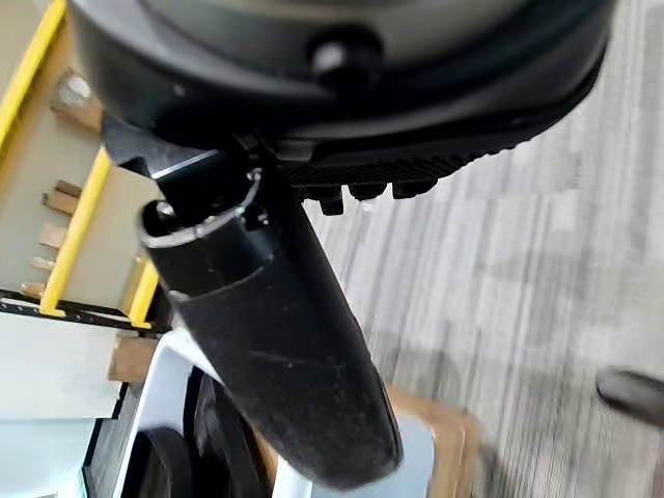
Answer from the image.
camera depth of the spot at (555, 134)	61.5 cm
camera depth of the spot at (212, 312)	6.3 cm
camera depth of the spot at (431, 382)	64.9 cm
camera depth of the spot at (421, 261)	75.2 cm
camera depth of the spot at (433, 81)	5.3 cm
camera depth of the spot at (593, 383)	47.1 cm
